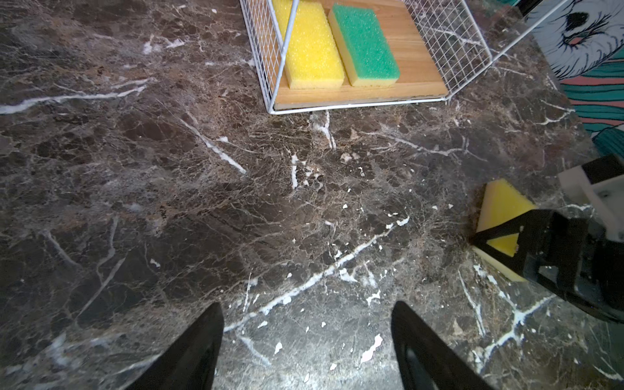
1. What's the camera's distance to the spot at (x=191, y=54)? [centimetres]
25.6
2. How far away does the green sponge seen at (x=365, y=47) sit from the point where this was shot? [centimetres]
30.1
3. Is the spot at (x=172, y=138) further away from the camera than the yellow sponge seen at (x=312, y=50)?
no
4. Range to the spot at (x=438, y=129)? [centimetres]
34.3
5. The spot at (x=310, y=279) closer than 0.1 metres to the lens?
no
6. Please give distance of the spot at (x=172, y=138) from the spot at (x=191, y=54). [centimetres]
10.6
